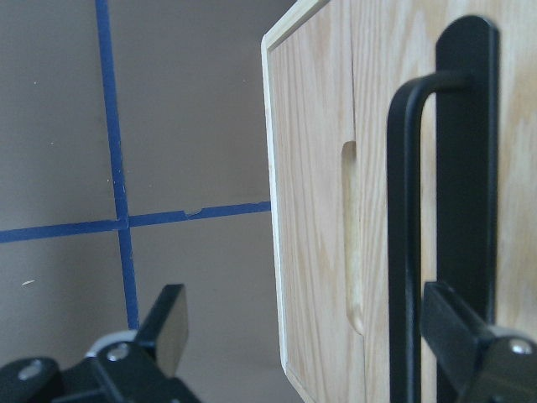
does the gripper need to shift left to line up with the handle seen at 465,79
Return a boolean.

False

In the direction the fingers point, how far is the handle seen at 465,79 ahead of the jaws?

The fingertips would draw even with the handle seen at 465,79 after a forward move of 8 mm.

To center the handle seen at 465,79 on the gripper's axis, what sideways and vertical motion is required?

In the end effector's frame, pointing the fingers straight at the handle seen at 465,79 calls for a shift of 60 mm to the right and 85 mm up.

